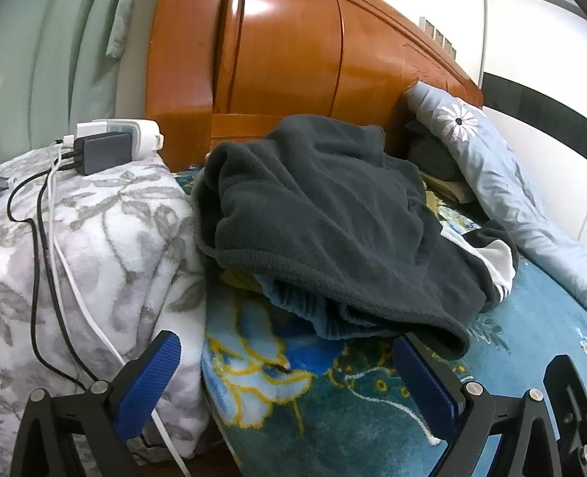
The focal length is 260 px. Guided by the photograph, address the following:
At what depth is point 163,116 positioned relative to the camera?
40.3cm

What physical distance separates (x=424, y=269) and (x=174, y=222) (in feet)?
0.818

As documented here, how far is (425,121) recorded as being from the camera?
0.621 meters

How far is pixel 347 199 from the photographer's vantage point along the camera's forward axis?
208 millimetres

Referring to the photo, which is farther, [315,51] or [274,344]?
[315,51]

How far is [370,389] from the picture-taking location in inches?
5.93

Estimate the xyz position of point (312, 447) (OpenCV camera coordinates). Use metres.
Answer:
(0.013, 0.123, 0.115)

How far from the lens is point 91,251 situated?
124 mm

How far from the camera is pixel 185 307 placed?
0.166 m

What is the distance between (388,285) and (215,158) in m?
0.132

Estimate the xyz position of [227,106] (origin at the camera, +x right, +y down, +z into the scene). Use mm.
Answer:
(-129, -271, 462)

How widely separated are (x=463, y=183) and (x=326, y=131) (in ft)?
1.764

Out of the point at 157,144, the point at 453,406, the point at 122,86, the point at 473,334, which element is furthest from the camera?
the point at 122,86

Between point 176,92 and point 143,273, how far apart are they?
1.341 ft

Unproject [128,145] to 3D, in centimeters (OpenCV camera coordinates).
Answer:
(-19.2, -11.4, 24.5)

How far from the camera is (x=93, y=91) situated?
1.299ft

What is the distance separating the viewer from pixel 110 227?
13.8cm

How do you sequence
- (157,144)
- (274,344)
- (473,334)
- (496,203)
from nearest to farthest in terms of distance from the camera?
(274,344) < (473,334) < (157,144) < (496,203)

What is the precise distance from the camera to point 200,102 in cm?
43.0

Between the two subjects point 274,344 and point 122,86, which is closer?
point 274,344

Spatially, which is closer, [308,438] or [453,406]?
[453,406]

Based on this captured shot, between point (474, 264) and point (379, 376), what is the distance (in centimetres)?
22.2

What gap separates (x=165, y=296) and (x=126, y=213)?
0.215ft
